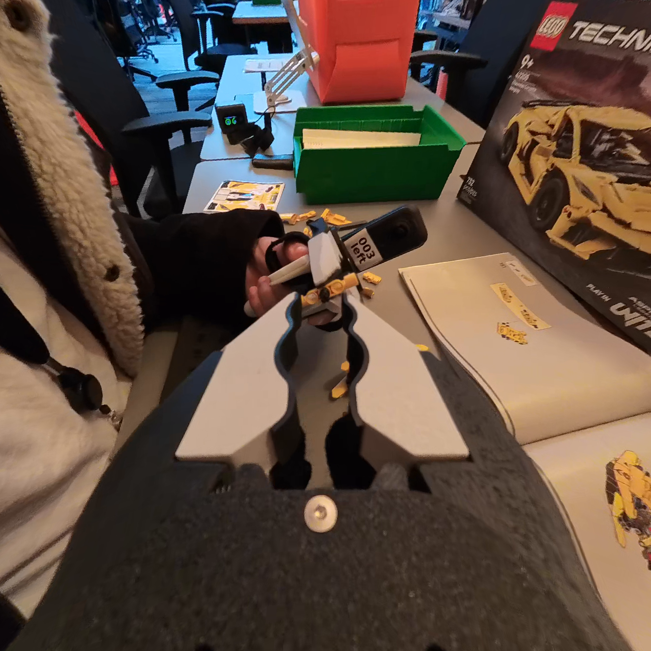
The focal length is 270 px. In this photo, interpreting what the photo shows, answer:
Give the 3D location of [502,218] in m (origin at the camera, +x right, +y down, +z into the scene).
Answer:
(0.298, -0.179, 0.460)

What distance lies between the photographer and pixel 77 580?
0.04m

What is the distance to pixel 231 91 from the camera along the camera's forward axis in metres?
0.99

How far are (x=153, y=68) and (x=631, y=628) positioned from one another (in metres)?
5.39

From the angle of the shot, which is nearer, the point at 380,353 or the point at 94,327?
the point at 380,353

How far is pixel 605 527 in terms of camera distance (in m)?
0.21

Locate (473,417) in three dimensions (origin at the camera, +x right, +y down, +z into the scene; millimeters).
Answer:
(39, 24, 71)

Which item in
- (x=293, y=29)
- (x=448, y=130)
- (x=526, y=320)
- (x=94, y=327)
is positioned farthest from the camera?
(x=293, y=29)

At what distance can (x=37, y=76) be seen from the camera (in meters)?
0.17

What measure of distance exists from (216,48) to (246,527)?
3430 mm

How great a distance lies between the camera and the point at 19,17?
0.15 m

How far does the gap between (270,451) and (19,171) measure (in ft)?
0.79

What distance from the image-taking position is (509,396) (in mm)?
264

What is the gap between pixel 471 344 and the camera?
0.32 meters

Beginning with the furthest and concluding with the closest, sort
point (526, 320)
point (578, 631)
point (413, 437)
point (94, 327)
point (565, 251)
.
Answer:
1. point (565, 251)
2. point (526, 320)
3. point (94, 327)
4. point (413, 437)
5. point (578, 631)

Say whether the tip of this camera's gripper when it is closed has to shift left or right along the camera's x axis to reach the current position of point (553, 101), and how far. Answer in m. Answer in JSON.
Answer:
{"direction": "right", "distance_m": 0.299}

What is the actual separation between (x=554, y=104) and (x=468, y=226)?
0.586 feet

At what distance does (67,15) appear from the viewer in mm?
786

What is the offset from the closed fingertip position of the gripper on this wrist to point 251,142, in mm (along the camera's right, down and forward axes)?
(-178, -426, 507)

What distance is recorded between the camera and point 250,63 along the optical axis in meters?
1.24

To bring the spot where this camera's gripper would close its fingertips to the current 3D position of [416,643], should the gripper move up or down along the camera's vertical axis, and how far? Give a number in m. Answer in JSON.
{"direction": "down", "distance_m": 0.058}

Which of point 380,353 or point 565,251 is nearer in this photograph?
point 380,353

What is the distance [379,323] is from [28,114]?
24.6 centimetres

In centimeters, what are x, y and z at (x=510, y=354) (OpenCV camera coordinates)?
(20.7, 3.2, 30.6)

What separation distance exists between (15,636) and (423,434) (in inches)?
11.42

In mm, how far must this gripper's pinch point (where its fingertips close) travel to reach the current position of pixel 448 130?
541

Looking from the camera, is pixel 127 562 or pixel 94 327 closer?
pixel 127 562
